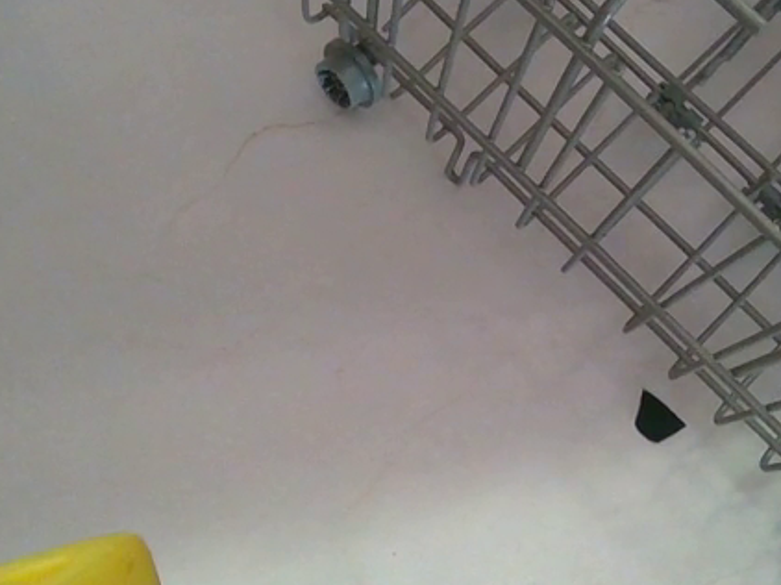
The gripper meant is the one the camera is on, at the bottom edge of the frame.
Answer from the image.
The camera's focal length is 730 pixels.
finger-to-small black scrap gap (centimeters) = 28
